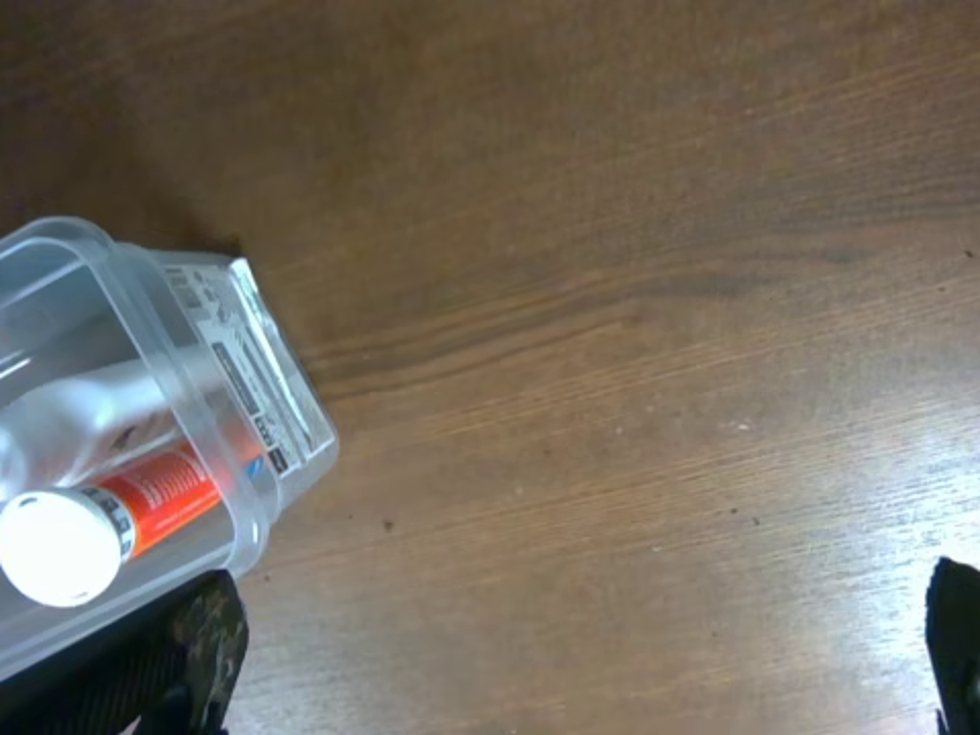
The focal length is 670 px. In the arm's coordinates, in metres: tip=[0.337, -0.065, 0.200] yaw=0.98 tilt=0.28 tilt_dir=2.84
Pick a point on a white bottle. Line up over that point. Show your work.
White bottle: pixel (90, 419)
Spot straight below the gripper: (601, 369)
Gap right in the picture ≈ -0.169 m
Gap up in the picture ≈ -0.004 m
Picture right, in the arm's axes = (cos(yaw), sin(yaw)) = (cos(0.98), sin(0.98)) = (0.557, 0.830)
Picture up, in the arm's axes = (-sin(yaw), cos(yaw)) = (-0.830, 0.557)
Move = gap right * picture right + gap up * picture up = -0.169 * (0.557, 0.830) + (-0.004) * (-0.830, 0.557) = (-0.091, -0.142) m
New position = tip + move = (0.337, -0.065) + (-0.091, -0.142) = (0.246, -0.207) m
Length of the move = sqrt((-0.091)^2 + (-0.142)^2) = 0.169 m
Lined up already (within 0.02 m)? 0.169 >= 0.02, so no
